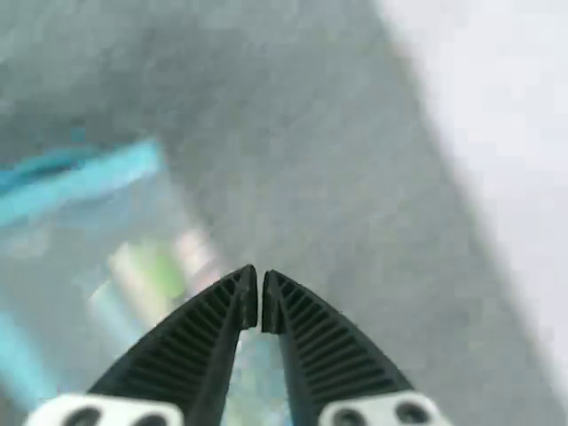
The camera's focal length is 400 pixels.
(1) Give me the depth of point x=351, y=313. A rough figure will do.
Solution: About 33 centimeters
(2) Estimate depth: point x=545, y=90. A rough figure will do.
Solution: About 35 centimeters
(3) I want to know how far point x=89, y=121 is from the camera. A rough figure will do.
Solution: About 24 centimeters
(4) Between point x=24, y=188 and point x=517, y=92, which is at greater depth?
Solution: Point x=517, y=92
